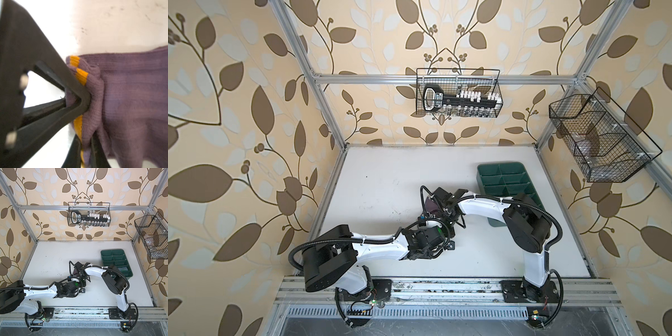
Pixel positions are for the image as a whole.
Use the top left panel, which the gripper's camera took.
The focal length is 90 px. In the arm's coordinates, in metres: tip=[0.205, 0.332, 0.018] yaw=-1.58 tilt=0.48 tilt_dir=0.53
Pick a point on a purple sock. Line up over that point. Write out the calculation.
Purple sock: at (144, 87)
Going straight down, the gripper lands at: (84, 135)
Gap right in the image ≈ 0.055 m
Gap up in the image ≈ 0.046 m
Image right, in the arm's axes = (cos(yaw), sin(yaw)) = (cos(-1.58), sin(-1.58)) = (-0.009, -1.000)
Image up, in the arm's axes = (-sin(yaw), cos(yaw)) = (1.000, -0.009)
Move = gap right × image right + gap up × image up = 0.055 × (-0.009, -1.000) + 0.046 × (1.000, -0.009) = (0.046, -0.055) m
Goal = tip + move = (0.205, 0.332) + (0.046, -0.055) = (0.251, 0.277) m
Distance to move = √(0.046² + (-0.055)²) = 0.072 m
Already lined up (within 0.02 m)? 0.072 ≥ 0.02, so no
